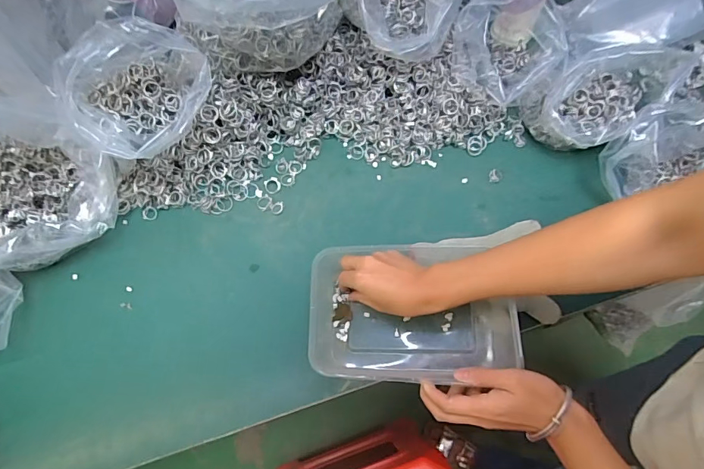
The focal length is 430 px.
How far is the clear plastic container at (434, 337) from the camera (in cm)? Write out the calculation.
Opposite edges: (308, 317), (518, 317)
Actual size ≈ 24.0 cm
Apparent size = 518 − 308 = 210 px
Distance = focal length × actual size ÷ apparent size = 430 × 24.0 ÷ 210 = 49.1 cm
